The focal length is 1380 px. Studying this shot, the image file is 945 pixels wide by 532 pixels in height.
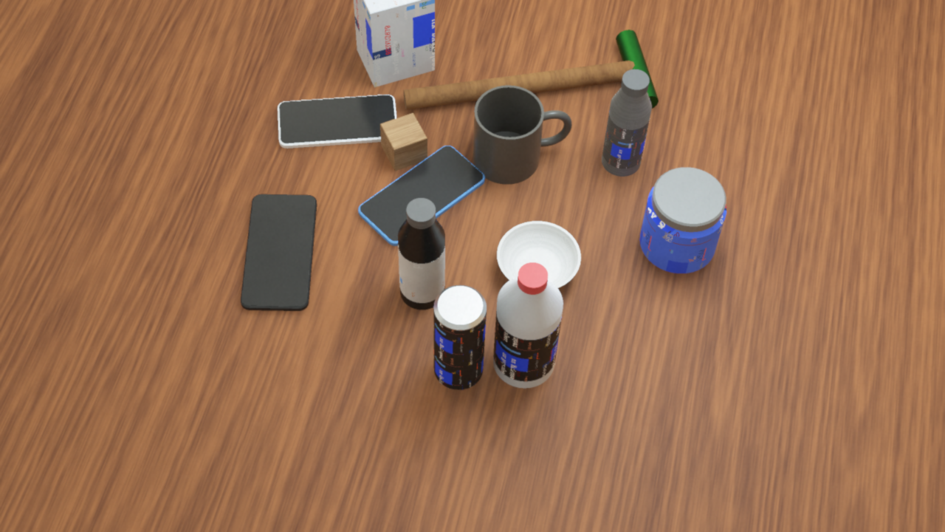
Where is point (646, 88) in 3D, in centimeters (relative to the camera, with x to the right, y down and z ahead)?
(19.3, -19.7, 153.2)

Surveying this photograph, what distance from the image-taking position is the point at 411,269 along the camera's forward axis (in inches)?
57.94

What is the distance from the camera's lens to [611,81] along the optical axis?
5.614ft

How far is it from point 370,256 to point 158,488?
353 mm

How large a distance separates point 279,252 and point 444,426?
0.933ft

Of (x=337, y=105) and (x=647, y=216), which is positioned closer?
(x=647, y=216)

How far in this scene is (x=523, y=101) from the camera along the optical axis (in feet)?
5.313

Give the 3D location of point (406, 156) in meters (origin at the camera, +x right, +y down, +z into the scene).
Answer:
(-0.078, -0.129, 1.627)

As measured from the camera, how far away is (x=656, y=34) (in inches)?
69.73

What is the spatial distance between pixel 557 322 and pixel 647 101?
1.015ft

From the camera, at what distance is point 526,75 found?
5.560 feet

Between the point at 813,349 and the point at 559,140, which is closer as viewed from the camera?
the point at 813,349

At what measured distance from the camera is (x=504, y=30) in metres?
1.769

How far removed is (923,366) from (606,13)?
608mm

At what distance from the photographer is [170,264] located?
156.2 cm

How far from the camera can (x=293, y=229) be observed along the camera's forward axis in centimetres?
158.3

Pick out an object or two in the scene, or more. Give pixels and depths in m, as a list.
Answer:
- phone [334,120]: 1.671 m

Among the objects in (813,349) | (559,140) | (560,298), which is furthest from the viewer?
(559,140)
